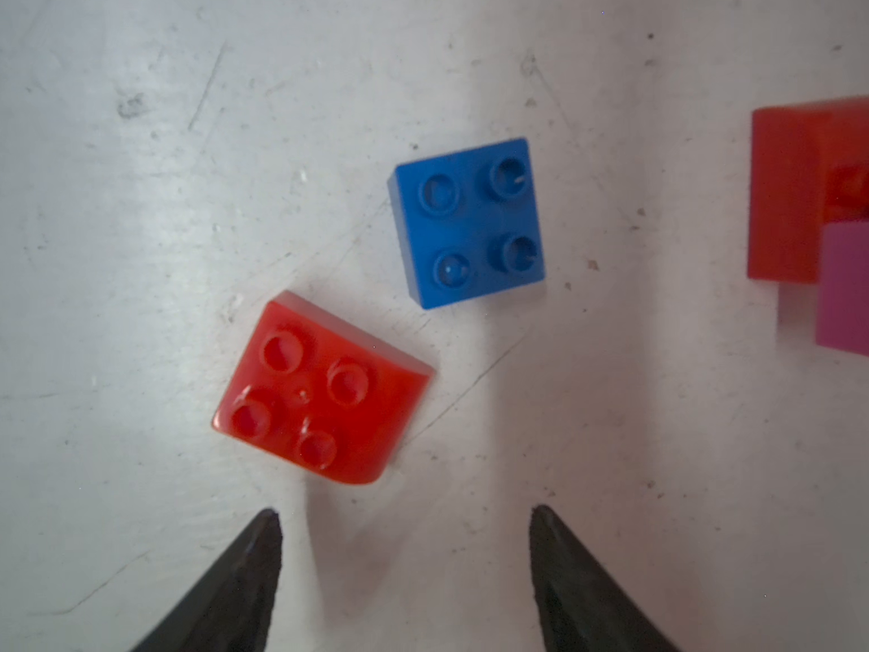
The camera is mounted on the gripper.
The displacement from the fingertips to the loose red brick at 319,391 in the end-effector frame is 2.3 centimetres to the left, 3.0 centimetres up and 1.2 centimetres forward.
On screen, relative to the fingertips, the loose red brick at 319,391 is higher.
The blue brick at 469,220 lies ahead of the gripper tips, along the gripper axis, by 2.9 centimetres.
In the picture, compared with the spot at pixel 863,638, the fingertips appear higher.
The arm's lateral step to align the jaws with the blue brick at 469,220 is 1.4 centimetres to the right.
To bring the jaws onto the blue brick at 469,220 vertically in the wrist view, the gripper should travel 6.5 centimetres up.
